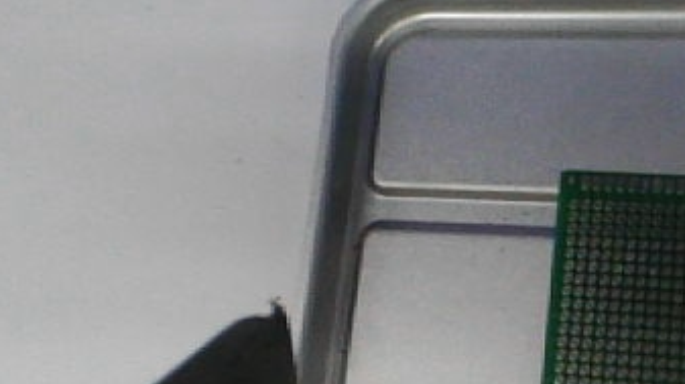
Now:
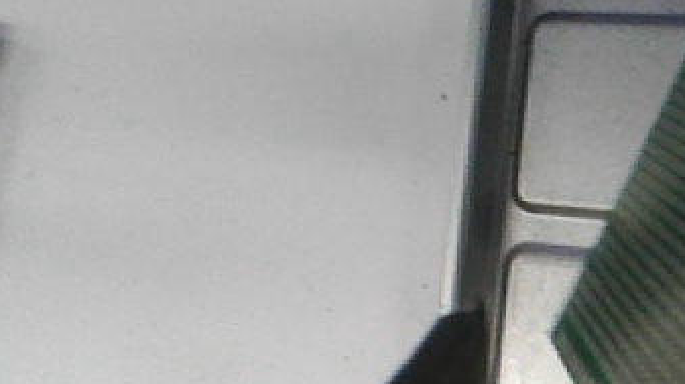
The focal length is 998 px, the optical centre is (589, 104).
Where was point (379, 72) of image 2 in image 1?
[218, 274]
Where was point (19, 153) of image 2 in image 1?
out of view
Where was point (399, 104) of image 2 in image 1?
[236, 305]
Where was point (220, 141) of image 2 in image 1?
[55, 342]
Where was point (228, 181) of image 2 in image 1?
[61, 382]
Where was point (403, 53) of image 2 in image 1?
[242, 257]
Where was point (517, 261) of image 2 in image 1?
out of view
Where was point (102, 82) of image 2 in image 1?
out of view
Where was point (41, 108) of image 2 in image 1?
out of view
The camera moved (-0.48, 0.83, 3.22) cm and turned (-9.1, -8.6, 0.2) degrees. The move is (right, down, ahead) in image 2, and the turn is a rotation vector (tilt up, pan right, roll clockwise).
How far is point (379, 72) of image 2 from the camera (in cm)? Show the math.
In image 1: (218, 274)
Lens distortion: small
With the camera's turn undone = (218, 274) rotated by (9.1, 8.6, -0.2) degrees = (385, 111)
Shift in y = 111 − 72 = 39 px
Pixels from centre = 111 − 104 = 7 px
Depth = (focal length × move down − pixels from centre × move ahead) / shift = (998 × 0.83 − 7 × 3.22) / 39 = (828.34 − 22.54) / 39 = 805.8 / 39 = 20.7 cm
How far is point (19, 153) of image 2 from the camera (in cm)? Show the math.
In image 1: out of view, so can't triangulate
Estimated depth ≈ 23.7 cm
